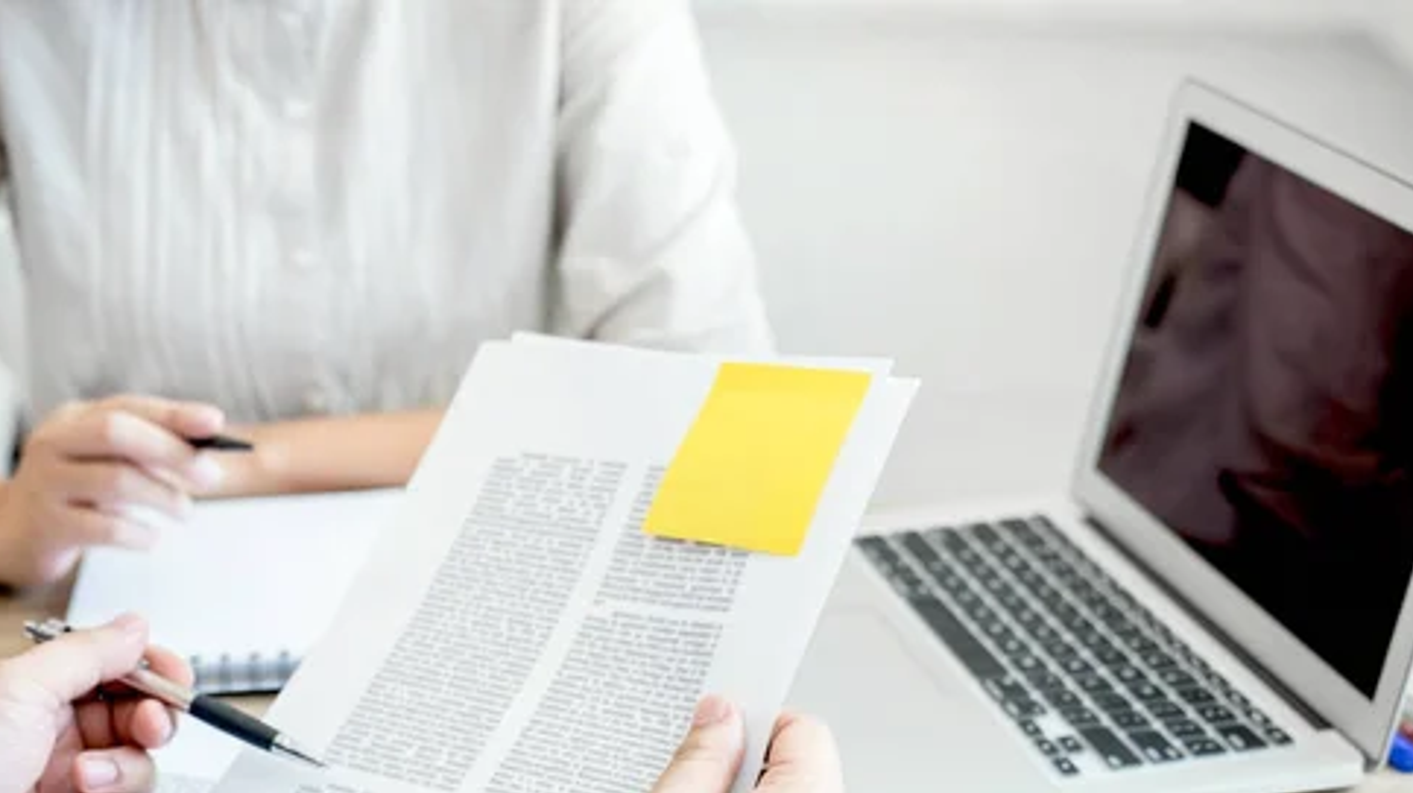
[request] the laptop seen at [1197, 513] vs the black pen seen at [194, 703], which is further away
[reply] laptop
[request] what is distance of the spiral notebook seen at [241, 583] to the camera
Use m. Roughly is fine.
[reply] 1.4
